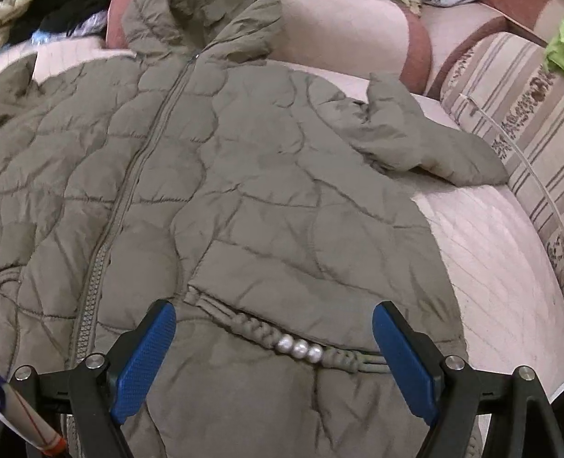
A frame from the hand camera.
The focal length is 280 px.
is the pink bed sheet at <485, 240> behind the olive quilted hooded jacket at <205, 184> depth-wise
Yep
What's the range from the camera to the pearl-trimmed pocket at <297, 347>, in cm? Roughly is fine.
Approximately 15 cm
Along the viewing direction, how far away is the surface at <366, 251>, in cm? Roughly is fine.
Approximately 20 cm
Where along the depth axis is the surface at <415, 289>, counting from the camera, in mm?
Approximately 190 mm
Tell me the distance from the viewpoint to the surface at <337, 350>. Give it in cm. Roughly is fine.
Approximately 15 cm
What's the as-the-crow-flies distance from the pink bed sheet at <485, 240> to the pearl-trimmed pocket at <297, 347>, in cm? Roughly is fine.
Approximately 32 cm
